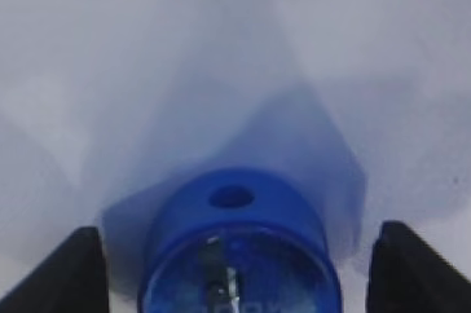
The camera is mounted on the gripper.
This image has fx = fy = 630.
The gap from the gripper tips to the blue pencil sharpener near (240, 283) is around 14mm.
